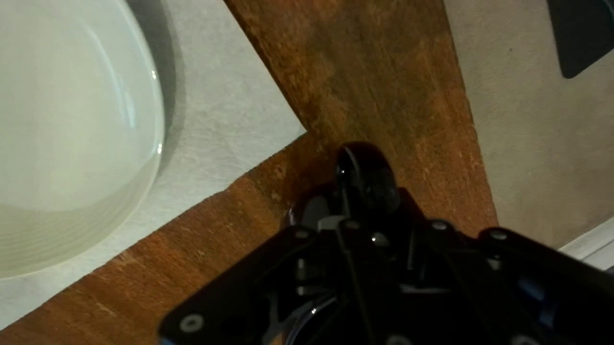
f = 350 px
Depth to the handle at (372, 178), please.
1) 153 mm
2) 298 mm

1) 153 mm

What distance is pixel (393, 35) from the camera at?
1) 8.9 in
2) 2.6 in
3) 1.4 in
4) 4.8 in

1) 8.9 in

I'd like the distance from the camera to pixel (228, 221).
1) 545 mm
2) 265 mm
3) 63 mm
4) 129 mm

2) 265 mm

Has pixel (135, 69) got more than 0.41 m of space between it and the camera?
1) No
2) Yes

1) No

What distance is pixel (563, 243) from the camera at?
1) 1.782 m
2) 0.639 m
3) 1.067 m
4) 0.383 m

1) 1.782 m

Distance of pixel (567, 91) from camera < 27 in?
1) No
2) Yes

1) No

